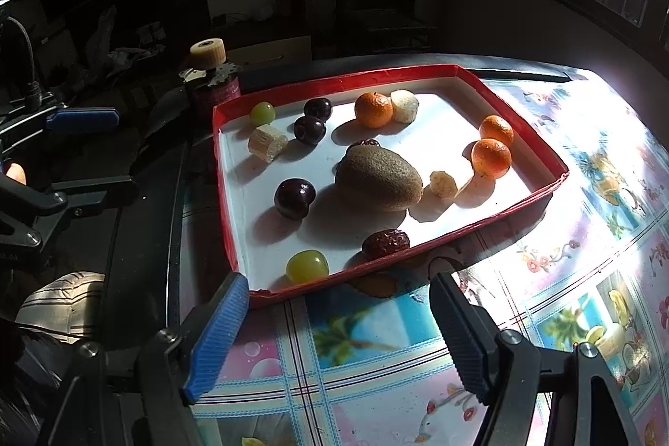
Q1. If an opening were sized for the green grape at pixel (307, 266) but the brown kiwi needed to pass through, would it be too wide or too narrow?
A1. too narrow

Q2. If a gripper carried one of them right in front of its camera, which would leave less of the scene visible, the green grape at pixel (307, 266) or the brown kiwi?
A2. the brown kiwi

